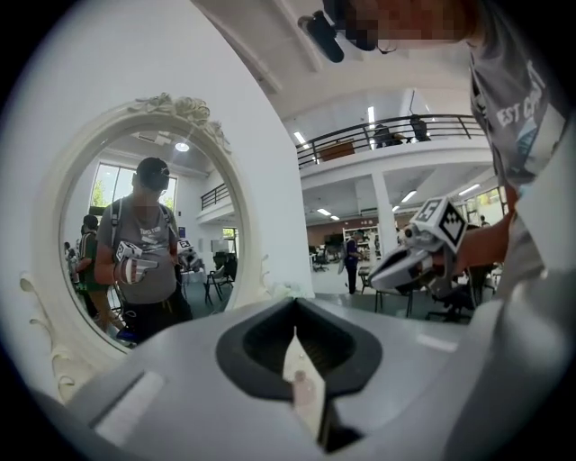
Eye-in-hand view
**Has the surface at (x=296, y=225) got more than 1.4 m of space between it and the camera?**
Nope

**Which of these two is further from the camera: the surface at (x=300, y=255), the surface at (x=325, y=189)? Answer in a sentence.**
Of the surface at (x=300, y=255) and the surface at (x=325, y=189), the more distant from the viewpoint is the surface at (x=325, y=189).

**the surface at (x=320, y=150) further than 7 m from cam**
Nope

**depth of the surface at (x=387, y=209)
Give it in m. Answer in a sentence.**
The camera sees the surface at (x=387, y=209) at a depth of 2.22 m.

